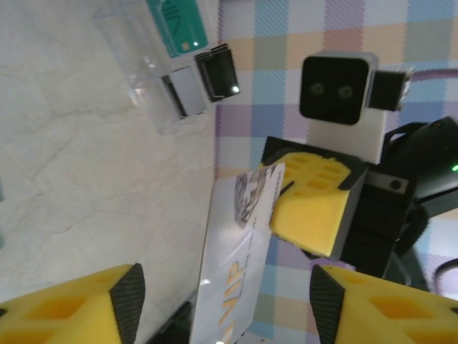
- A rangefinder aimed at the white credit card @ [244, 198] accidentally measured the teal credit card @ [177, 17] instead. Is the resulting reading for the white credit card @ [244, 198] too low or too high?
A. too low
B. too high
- B
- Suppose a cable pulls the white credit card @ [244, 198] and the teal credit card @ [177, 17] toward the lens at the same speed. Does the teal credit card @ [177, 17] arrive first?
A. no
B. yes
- A
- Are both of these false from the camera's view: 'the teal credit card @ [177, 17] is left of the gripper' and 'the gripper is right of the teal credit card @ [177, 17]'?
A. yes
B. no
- B
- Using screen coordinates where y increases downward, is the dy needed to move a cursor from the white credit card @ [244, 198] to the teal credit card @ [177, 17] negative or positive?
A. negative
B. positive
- A
